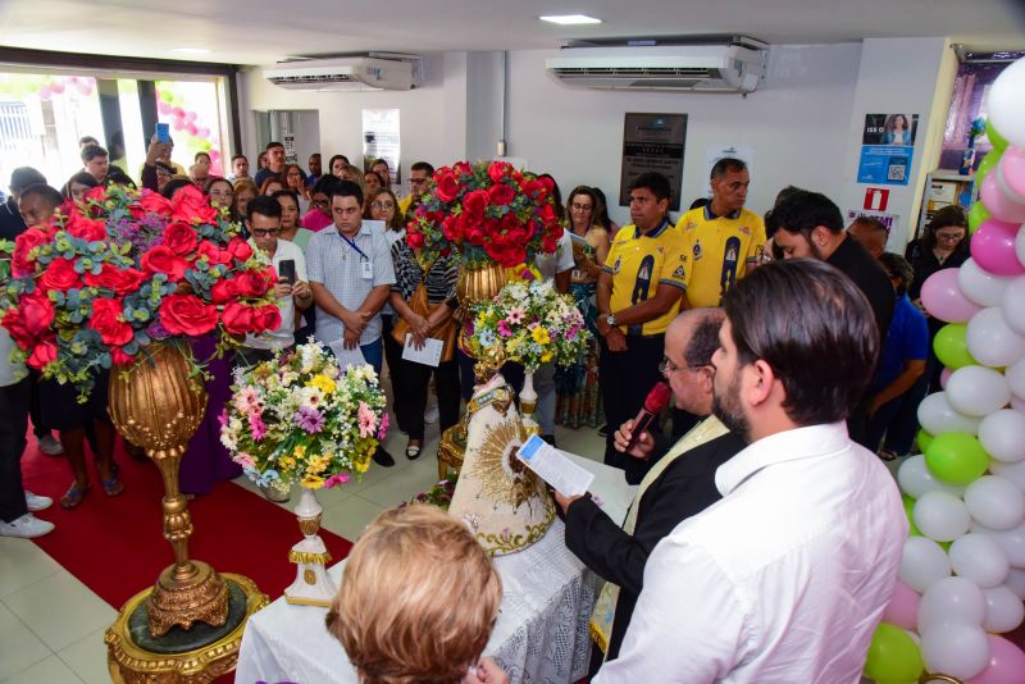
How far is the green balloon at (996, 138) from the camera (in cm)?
231.2
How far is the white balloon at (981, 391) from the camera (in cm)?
231.1
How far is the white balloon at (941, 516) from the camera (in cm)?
239.1
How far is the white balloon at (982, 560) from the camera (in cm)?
231.6
